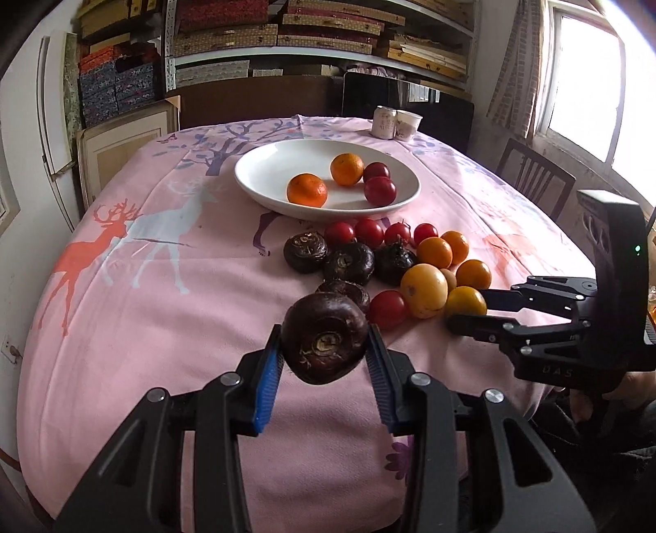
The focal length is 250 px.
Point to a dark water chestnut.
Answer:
(324, 342)

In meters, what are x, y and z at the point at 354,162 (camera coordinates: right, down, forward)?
(0.041, -0.148, 0.323)

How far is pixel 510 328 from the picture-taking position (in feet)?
0.418

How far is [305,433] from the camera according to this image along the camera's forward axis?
119 millimetres

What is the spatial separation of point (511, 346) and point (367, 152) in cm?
38.1

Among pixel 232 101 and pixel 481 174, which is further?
pixel 232 101

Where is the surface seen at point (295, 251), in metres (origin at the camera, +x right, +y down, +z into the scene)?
(-0.025, -0.016, 0.216)

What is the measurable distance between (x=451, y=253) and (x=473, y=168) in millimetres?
450

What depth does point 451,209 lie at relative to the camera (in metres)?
0.348

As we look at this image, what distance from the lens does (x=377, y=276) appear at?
221mm

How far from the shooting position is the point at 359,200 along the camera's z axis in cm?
31.8

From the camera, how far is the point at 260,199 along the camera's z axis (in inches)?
9.95

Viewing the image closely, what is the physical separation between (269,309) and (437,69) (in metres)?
1.754

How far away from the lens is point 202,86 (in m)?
0.917

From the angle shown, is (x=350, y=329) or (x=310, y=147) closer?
(x=350, y=329)

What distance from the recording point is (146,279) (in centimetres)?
19.3

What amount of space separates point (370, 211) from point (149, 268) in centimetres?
22.7

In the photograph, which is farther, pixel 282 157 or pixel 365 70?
pixel 365 70
